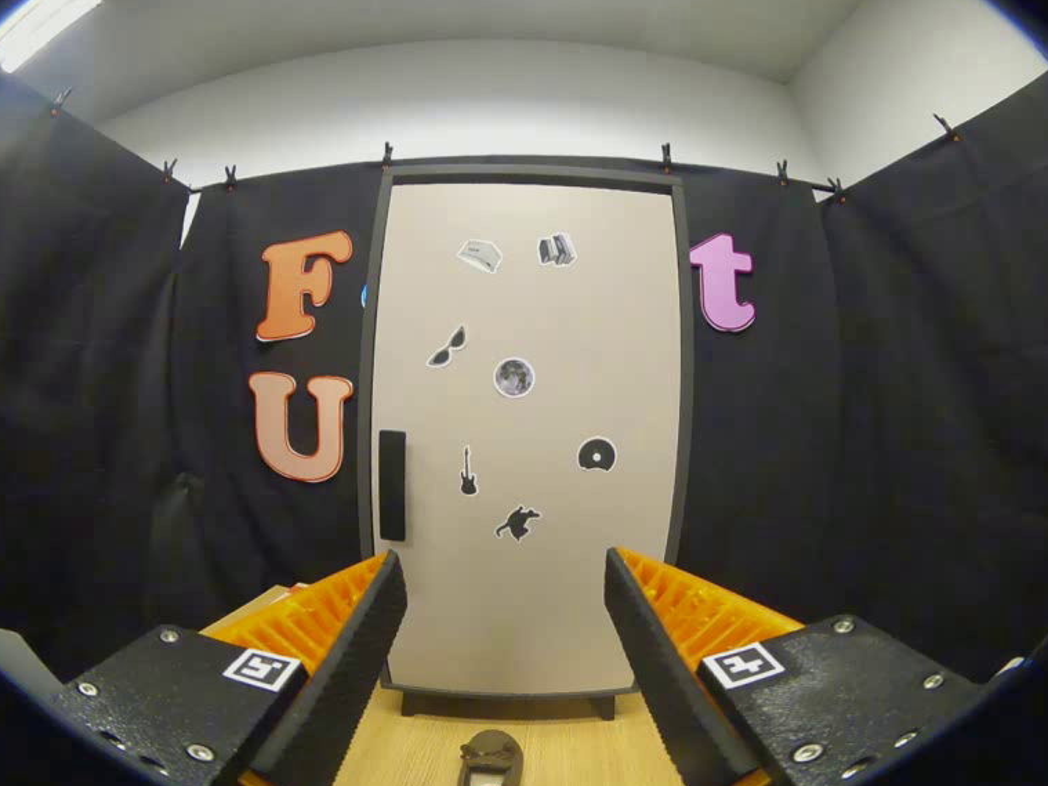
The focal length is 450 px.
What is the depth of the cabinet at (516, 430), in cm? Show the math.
Physical span ≈ 34.2 cm
Edge pixels: (375, 429), (688, 432)
Apparent span = √((688 - 375)² + (432 - 429)²) = 313 px
Distance from the camera = focal length · physical span / apparent span = 450 · 34.2 / 313 = 49.2 cm
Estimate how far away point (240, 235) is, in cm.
108.9
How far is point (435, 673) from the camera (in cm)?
46.3
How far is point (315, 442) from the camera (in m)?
0.973
